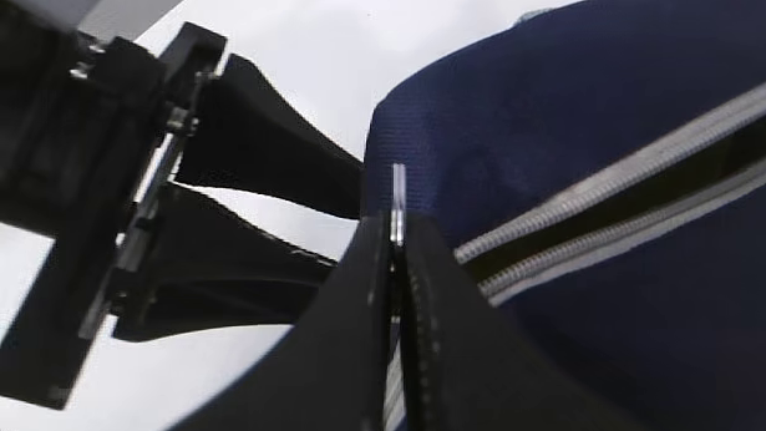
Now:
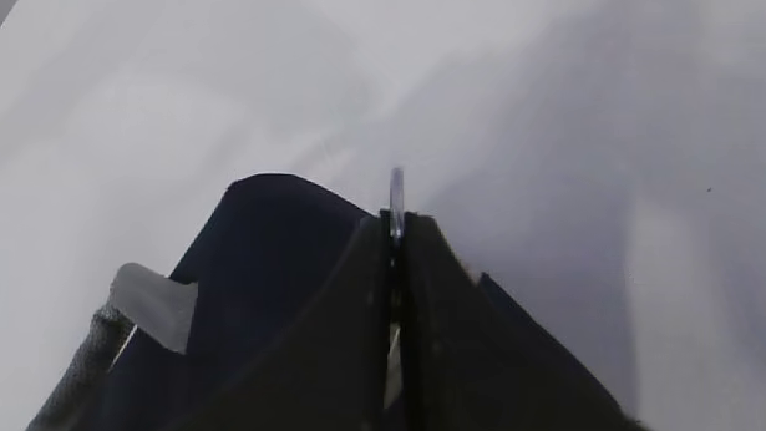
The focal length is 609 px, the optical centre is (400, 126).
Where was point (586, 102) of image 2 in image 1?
out of view
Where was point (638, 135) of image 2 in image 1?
out of view
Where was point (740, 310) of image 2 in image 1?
out of view
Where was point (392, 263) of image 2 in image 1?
on the gripper
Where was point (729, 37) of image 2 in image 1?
out of view
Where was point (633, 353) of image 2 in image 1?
out of view
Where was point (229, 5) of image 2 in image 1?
out of view
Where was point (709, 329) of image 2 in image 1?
out of view
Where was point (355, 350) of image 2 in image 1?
on the gripper
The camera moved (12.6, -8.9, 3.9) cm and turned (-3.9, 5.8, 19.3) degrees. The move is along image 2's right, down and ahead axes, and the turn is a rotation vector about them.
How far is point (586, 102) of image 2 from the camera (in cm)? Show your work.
Match in image 1: out of view, so can't triangulate
Estimated depth: about 38.1 cm
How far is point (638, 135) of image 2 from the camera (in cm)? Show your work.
Match in image 1: out of view, so can't triangulate
Estimated depth: about 35.7 cm
